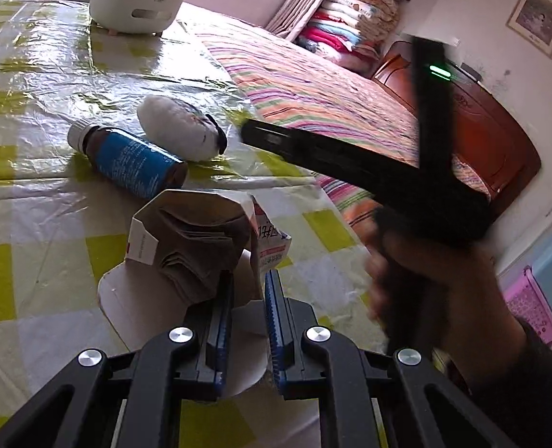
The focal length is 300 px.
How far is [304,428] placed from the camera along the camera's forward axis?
16.4 cm

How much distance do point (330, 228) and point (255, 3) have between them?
2906 millimetres

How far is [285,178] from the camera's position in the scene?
14.51 inches

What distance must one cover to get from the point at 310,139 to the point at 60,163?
8.27 inches

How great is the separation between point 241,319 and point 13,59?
461 millimetres

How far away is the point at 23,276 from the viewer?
0.432ft

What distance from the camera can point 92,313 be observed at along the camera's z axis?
14.8cm

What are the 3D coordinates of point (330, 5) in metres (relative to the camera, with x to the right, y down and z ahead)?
(0.591, -2.106, 2.271)

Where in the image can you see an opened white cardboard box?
(197, 242)

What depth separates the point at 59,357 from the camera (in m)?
0.119

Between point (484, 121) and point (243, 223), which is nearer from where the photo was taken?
point (243, 223)

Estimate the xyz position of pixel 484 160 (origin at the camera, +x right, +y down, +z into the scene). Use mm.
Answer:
(1594, -443, 1793)

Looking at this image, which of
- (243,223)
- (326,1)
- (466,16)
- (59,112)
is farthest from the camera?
(326,1)

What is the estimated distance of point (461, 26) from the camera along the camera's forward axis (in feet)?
5.817

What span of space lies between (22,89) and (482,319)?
1.572ft

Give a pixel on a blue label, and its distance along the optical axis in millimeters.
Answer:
(125, 158), 200 millimeters

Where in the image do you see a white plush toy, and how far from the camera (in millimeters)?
(181, 124), 257 millimeters

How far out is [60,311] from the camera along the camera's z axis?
0.446 feet

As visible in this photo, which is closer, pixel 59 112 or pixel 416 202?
pixel 416 202

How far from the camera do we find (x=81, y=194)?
197 mm
